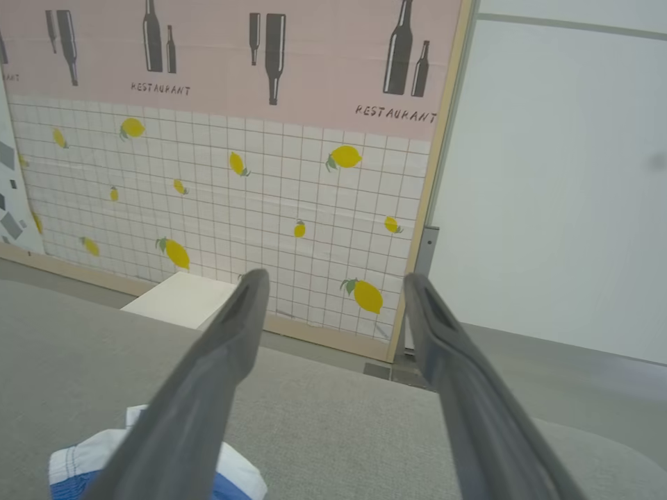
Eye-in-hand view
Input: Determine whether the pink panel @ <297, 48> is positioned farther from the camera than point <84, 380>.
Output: yep
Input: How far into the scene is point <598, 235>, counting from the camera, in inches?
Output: That's 35.1 inches.
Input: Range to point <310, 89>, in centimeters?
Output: Roughly 75.9 centimeters.
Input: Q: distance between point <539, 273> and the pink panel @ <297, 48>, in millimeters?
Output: Straight line: 852 millimeters.
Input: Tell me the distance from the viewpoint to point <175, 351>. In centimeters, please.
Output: Point <175, 351> sits about 43.1 centimeters away.
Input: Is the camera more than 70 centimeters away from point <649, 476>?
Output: nope
